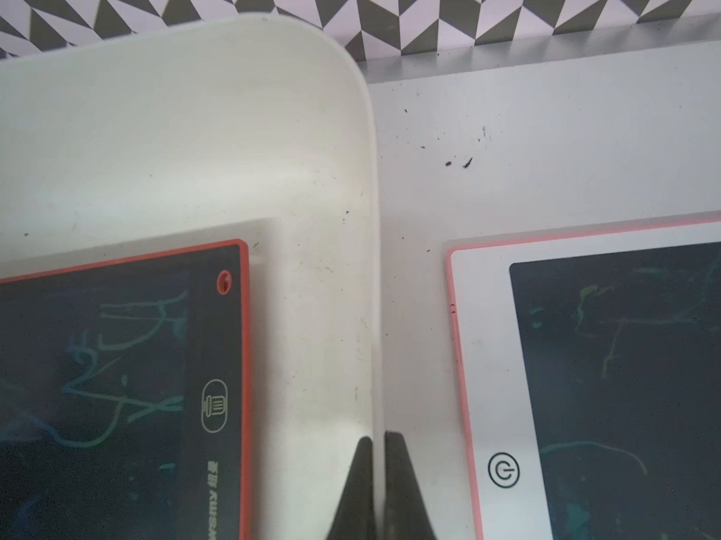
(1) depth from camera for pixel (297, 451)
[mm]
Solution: 126 mm
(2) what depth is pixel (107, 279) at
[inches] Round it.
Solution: 5 in
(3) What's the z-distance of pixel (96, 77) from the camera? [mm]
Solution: 105 mm
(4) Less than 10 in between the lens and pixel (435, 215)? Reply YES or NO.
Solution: YES
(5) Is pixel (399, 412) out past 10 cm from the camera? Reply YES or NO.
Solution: YES
